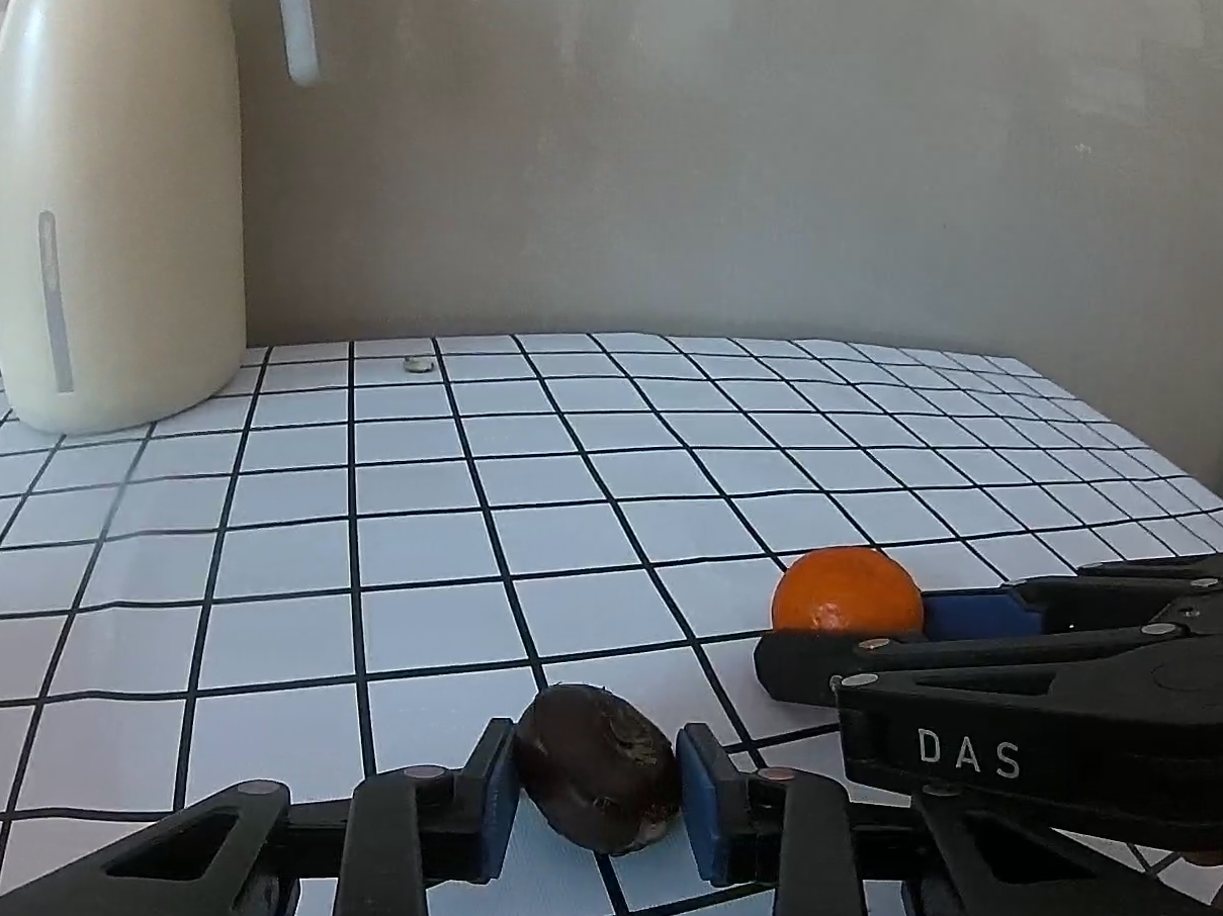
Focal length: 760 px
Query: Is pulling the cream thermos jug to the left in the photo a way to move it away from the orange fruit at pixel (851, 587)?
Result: yes
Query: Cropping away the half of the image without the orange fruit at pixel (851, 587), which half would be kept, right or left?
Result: right
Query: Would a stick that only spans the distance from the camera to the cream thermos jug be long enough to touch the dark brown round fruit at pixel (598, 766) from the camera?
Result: yes
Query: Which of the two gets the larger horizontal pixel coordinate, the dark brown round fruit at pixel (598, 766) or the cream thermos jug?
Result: the dark brown round fruit
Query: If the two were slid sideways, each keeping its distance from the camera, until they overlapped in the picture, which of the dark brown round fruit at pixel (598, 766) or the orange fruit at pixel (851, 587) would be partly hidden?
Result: the orange fruit
